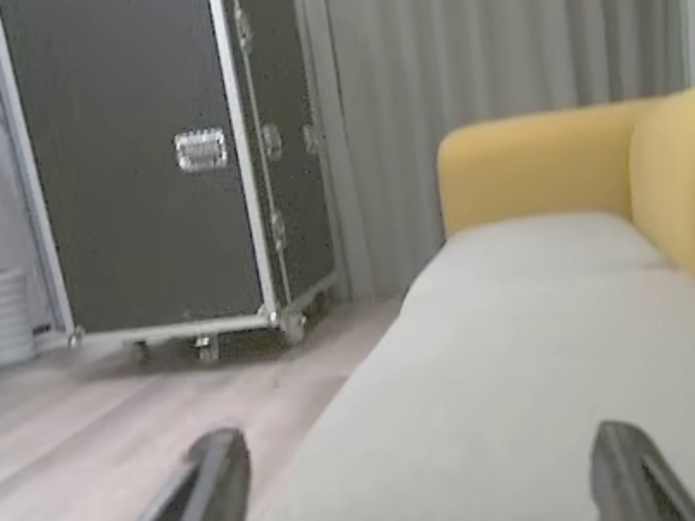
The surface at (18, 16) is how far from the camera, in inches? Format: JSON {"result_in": 106.6}
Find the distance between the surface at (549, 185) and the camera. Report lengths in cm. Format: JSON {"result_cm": 268.8}
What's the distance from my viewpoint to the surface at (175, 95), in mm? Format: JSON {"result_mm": 2649}
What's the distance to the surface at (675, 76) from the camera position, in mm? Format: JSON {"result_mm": 3369}
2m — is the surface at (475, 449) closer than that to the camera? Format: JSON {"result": true}
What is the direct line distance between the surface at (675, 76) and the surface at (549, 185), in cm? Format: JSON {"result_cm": 105.5}
